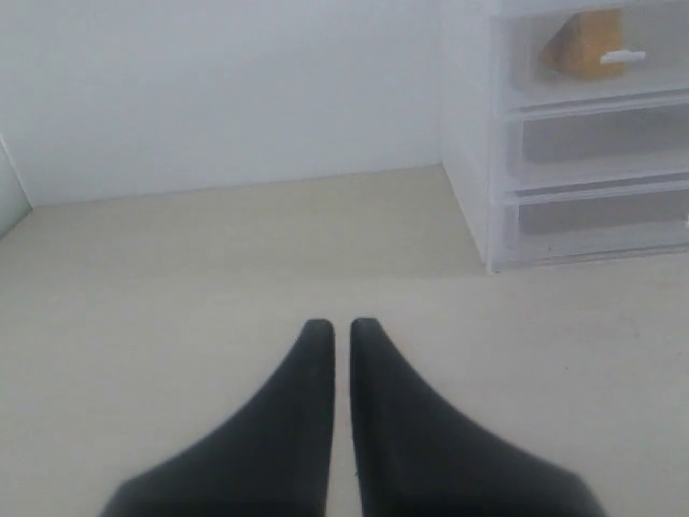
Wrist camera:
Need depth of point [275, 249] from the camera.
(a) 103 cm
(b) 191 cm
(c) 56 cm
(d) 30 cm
c
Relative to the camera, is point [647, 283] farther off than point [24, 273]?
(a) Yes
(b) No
b
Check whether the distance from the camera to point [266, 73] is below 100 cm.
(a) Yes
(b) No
a
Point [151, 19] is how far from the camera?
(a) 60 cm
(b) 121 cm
a
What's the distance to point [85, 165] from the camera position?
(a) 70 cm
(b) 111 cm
a
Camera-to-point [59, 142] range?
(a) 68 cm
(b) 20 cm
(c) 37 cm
a
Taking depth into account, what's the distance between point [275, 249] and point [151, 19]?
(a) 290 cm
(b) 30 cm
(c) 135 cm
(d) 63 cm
b
